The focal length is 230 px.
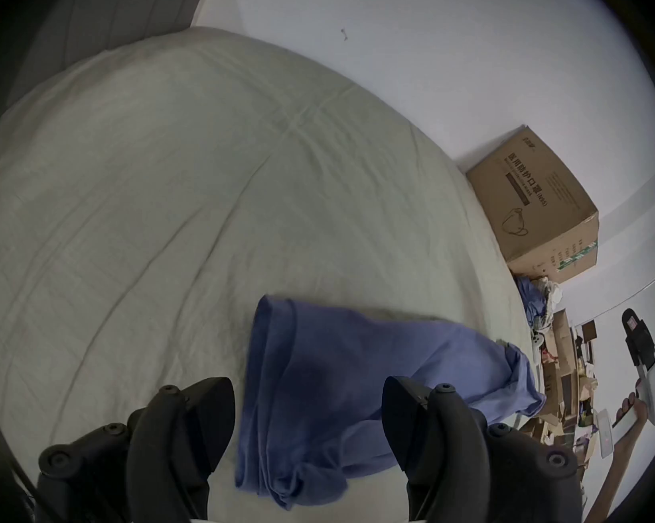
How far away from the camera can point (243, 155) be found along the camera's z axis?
213 millimetres

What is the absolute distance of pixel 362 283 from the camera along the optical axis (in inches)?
8.55

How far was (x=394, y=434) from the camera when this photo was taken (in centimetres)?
8.5

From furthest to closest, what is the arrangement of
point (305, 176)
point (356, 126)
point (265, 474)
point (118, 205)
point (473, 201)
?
point (473, 201) > point (356, 126) > point (305, 176) > point (118, 205) > point (265, 474)

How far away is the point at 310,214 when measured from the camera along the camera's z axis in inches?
8.74

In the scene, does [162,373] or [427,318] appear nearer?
[162,373]

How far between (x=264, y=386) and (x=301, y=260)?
10.5cm

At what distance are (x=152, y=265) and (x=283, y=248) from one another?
0.10 m

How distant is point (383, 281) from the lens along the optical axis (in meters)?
0.24

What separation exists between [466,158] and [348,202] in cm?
117.2

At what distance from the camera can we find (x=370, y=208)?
290 millimetres

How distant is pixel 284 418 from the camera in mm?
118

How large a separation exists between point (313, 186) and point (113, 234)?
0.20 m

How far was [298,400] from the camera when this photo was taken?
5.08 inches

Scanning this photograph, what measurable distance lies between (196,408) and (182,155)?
213 mm

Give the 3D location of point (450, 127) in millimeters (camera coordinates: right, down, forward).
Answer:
(613, -666, 895)

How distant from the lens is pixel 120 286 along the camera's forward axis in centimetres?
10.2

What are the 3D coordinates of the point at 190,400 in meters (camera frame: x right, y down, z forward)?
(-0.052, 0.053, 0.064)

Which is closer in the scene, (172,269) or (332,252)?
(172,269)

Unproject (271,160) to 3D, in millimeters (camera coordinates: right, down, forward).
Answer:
(-60, -113, 231)

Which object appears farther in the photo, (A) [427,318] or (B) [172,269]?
(A) [427,318]

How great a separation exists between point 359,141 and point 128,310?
42.5 cm

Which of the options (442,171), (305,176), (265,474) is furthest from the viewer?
(442,171)
